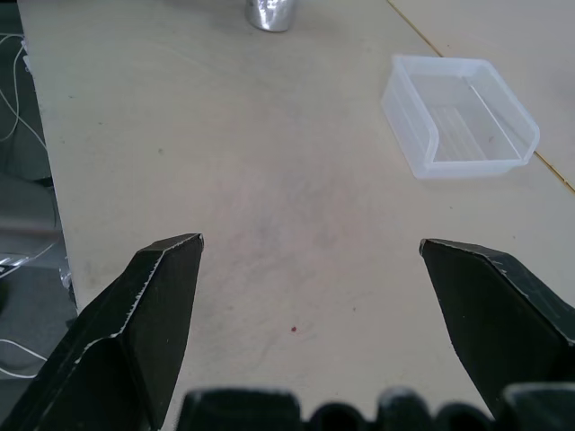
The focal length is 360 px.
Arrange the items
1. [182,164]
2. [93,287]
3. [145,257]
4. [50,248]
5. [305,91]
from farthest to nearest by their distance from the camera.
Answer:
[50,248]
[305,91]
[182,164]
[93,287]
[145,257]

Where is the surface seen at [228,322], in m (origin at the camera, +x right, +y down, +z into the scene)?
(-0.030, 0.061, 0.200)

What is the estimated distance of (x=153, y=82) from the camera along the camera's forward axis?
0.289 meters

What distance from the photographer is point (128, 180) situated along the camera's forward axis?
0.776ft

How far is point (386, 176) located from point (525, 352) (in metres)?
0.231

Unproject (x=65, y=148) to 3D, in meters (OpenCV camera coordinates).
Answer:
(-0.147, -0.045, 0.239)

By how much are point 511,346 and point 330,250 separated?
17.2cm

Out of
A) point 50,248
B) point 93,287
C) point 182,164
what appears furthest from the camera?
point 50,248

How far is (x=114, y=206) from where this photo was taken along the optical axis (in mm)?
224

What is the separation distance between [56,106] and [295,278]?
21.4cm

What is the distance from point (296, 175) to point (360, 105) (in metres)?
0.110

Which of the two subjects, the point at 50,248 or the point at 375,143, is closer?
the point at 375,143

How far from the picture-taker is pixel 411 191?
11.05 inches

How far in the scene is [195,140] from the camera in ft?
0.871

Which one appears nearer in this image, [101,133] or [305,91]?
[101,133]

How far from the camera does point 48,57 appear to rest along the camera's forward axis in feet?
0.916

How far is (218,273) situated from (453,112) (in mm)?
277

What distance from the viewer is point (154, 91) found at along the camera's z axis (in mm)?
284

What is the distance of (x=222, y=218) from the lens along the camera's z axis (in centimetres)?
23.5

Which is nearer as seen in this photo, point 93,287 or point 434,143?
point 93,287

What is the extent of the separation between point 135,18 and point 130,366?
1.169 feet

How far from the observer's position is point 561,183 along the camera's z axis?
31.9cm

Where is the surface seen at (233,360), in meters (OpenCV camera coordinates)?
(-0.026, 0.078, 0.189)
